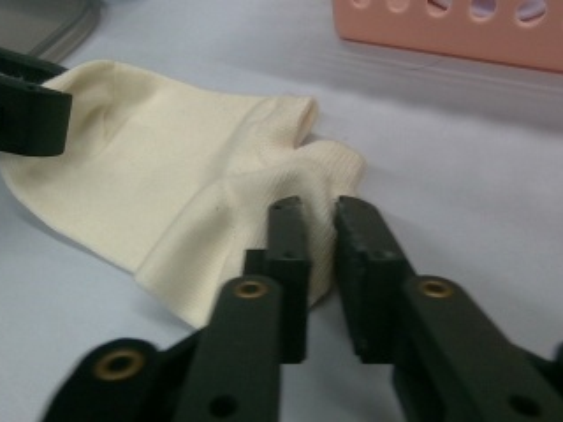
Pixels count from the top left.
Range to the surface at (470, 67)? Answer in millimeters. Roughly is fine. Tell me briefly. Estimated at 146 millimetres.
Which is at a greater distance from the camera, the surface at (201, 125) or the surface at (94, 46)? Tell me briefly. That's the surface at (94, 46).
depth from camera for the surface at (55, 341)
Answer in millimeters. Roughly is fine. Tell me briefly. That's 117 millimetres.
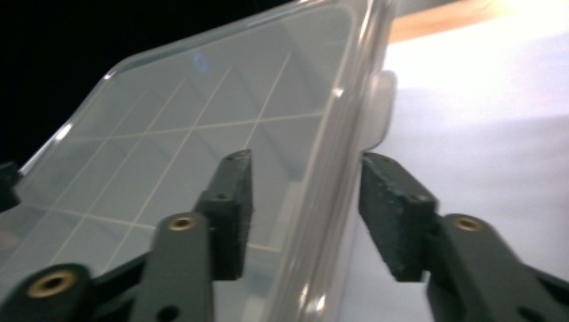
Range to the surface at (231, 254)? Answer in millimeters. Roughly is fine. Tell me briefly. Estimated at 74 millimetres.
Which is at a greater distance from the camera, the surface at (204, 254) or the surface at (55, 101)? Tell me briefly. That's the surface at (55, 101).
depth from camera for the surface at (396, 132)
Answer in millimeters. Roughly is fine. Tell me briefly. That's 205 millimetres.
